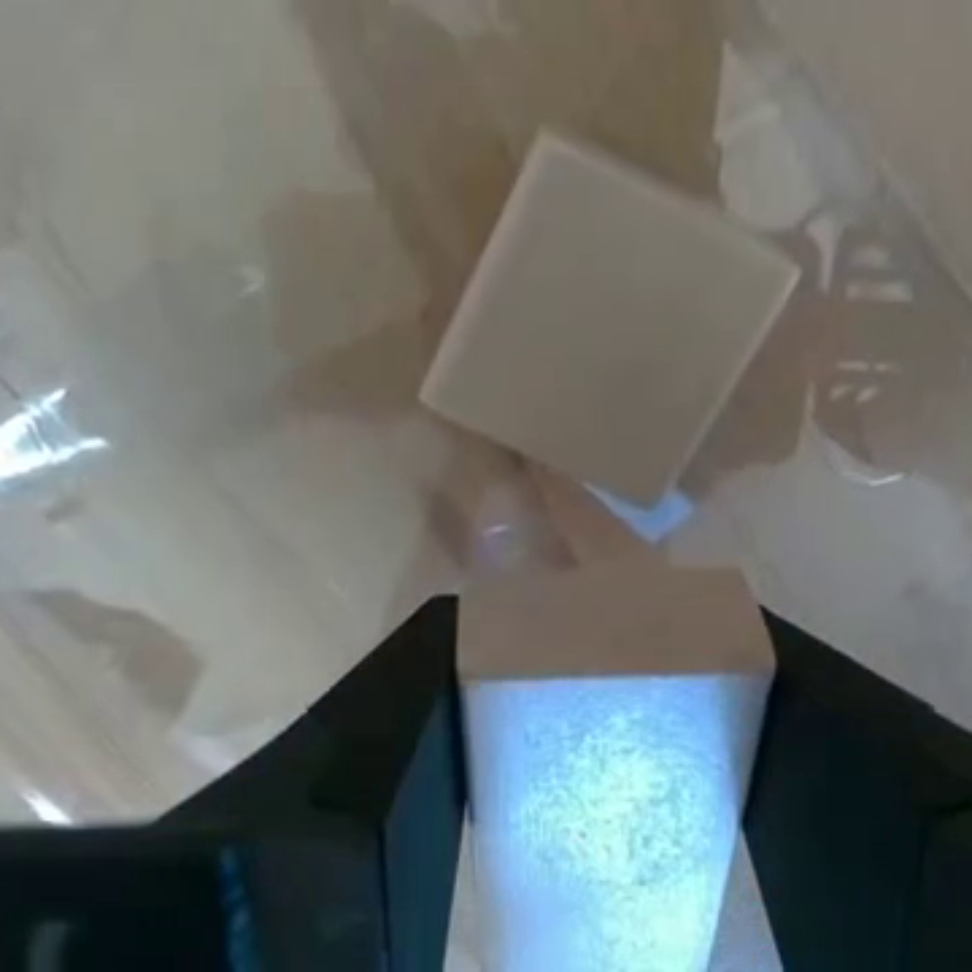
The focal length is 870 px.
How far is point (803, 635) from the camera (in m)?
0.089
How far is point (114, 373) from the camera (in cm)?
13.3
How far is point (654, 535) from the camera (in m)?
0.132
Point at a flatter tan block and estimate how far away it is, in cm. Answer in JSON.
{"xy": [627, 292], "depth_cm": 10.4}
